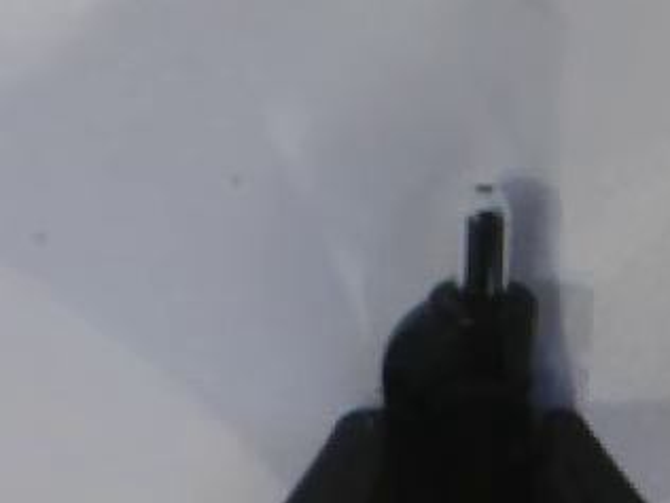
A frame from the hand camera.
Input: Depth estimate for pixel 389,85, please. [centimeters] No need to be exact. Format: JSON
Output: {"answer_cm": 10}
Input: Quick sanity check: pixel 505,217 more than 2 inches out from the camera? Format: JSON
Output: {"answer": true}
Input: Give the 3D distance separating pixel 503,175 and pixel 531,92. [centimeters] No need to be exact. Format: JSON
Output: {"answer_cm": 1}
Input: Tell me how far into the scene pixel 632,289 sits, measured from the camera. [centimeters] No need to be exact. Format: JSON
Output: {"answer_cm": 11}
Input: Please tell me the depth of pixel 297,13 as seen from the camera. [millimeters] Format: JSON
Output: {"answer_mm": 103}
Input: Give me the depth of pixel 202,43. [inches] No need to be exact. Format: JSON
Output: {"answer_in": 4}
